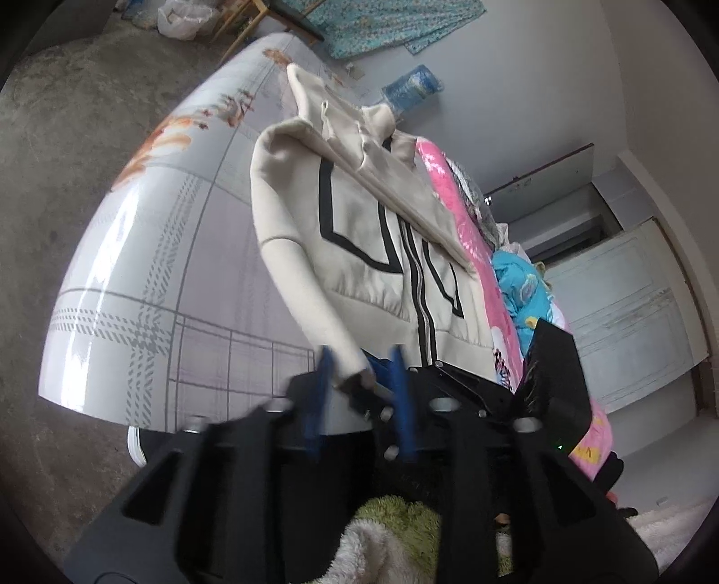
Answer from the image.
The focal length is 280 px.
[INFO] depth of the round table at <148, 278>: 11.4 centimeters.
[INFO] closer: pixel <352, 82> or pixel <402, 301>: Pixel <402, 301>.
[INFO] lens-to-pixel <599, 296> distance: 208.7 centimeters.
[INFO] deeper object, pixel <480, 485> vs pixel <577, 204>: Pixel <577, 204>.
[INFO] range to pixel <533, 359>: 14.0 centimeters.
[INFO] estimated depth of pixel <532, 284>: 95.6 centimeters.
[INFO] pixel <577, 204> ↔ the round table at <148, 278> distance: 422.0 centimeters.
